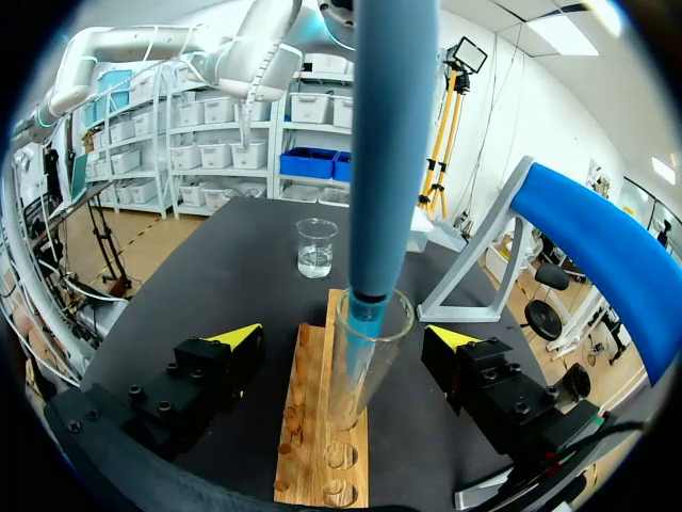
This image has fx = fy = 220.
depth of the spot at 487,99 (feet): 5.4
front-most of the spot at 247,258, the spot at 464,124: spot at 247,258
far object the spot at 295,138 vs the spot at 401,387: spot at 295,138
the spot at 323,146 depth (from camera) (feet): 6.8
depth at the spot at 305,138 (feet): 6.6
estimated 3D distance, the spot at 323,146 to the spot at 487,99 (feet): 6.2
